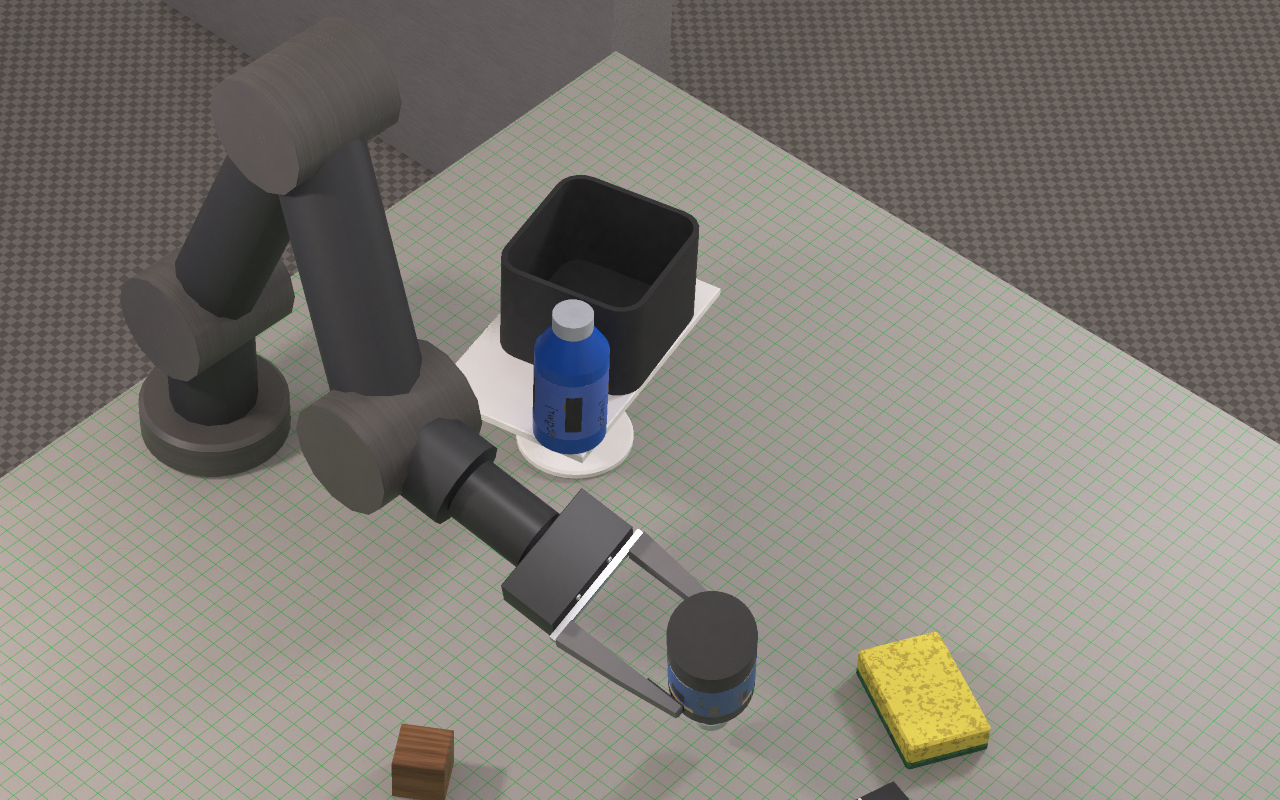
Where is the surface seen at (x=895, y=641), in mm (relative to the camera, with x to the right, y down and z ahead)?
(189, 178, 2677)

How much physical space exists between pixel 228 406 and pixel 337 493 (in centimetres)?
24.0

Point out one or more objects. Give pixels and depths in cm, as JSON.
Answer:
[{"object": "sponge", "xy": [922, 700], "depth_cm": 260.5}]

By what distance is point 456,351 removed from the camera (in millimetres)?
2877

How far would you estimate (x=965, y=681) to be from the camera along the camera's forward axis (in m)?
2.622

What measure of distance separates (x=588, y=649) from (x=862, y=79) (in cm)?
192.1

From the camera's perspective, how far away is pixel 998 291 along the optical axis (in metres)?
2.949

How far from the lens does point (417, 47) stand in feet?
13.232

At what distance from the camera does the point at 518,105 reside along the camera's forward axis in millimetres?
3961

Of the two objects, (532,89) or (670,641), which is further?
(532,89)

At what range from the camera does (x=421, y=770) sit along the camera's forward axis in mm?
2531

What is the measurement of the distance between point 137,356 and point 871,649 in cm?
148.3

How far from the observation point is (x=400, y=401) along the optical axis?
98.38 inches

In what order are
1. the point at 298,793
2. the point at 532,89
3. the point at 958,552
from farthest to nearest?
the point at 532,89 → the point at 958,552 → the point at 298,793

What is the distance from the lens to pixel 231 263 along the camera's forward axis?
2600 millimetres

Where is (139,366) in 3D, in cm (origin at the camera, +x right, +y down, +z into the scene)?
(-54.0, -3.6, 390.8)

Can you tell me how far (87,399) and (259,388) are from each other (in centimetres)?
112.0

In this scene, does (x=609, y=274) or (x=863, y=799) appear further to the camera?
(x=609, y=274)
